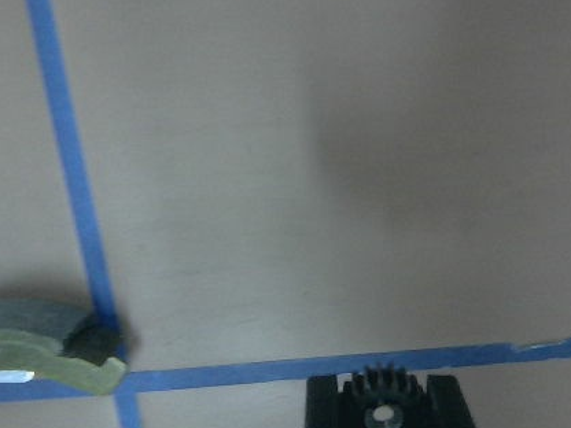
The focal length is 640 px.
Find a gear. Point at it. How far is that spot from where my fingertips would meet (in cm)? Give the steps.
Where the fingertips would meet: pixel (381, 415), depth ≈ 16.0 cm
Gear: pixel (385, 408), depth ≈ 14.5 cm
Ahead = object depth - fingertip depth = 14.5 - 16.0 = -1.5 cm
Right of the fingertips ≈ 0.0 cm
Down from the fingertips ≈ -0.7 cm
Straight-line distance = √(ahead² + right² + down²) = √((-1.5)² + 0.0² + (-0.7)²) = 1.7 cm
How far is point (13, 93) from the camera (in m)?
0.257
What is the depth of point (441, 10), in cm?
24.8
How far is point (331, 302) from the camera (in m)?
0.274
